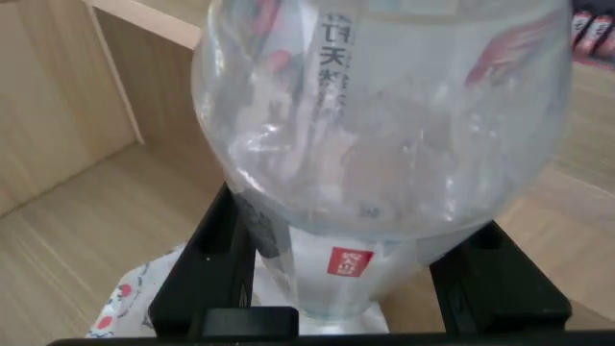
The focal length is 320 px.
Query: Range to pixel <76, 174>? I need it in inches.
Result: About 19.0 in.
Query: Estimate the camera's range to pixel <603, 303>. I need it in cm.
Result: About 37.1 cm.
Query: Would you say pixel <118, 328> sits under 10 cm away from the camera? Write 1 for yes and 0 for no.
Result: 0
